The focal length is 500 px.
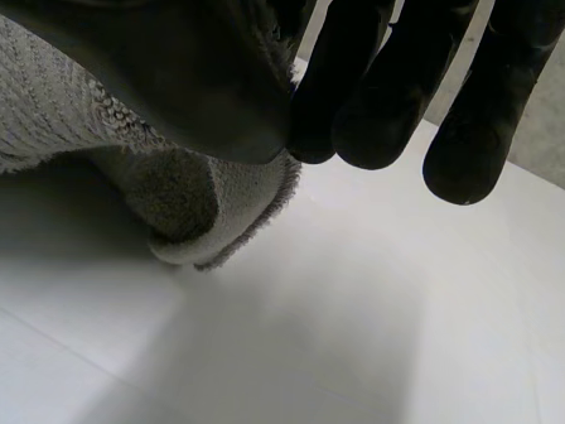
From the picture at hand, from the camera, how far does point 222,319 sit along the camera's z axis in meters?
0.205

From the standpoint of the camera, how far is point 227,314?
0.684 feet

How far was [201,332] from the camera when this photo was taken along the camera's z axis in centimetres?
19.5

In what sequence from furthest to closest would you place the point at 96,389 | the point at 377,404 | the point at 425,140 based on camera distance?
the point at 425,140
the point at 377,404
the point at 96,389

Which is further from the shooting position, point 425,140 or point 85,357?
point 425,140

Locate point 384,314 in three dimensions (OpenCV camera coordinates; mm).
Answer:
(51, 51, 249)

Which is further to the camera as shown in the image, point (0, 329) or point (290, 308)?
point (290, 308)

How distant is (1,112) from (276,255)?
0.461 ft

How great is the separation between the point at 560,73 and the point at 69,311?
58.8 cm

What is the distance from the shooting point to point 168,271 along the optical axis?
0.709 feet

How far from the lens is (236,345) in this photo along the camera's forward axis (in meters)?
0.197

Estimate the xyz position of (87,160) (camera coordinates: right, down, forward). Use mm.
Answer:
(-98, -26, 253)

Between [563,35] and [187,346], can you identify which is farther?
[563,35]

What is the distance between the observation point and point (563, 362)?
27.6 cm

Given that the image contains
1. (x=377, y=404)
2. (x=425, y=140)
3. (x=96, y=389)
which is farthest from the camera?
(x=425, y=140)

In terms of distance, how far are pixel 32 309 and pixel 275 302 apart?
9.8 cm

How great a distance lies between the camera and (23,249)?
195mm

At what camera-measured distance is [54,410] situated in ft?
0.490

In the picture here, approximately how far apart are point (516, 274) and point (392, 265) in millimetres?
115

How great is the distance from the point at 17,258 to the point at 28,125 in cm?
5.7

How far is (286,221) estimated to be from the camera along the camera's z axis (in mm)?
284

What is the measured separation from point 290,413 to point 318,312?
5.8 cm

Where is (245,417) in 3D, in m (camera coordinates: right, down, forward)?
(-0.013, 0.070, 0.172)
